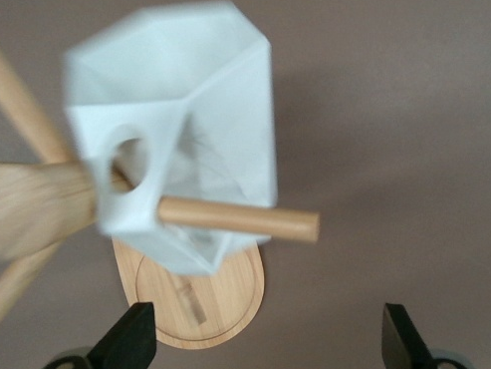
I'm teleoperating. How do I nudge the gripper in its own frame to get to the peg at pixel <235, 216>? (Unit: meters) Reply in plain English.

To get to the peg at pixel <235, 216>: 0.009 m left, 0.053 m up and 0.031 m back.

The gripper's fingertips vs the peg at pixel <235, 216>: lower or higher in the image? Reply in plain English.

In the image, the gripper's fingertips appear lower than the peg at pixel <235, 216>.

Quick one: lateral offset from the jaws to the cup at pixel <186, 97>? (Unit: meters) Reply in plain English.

About 0.031 m left.

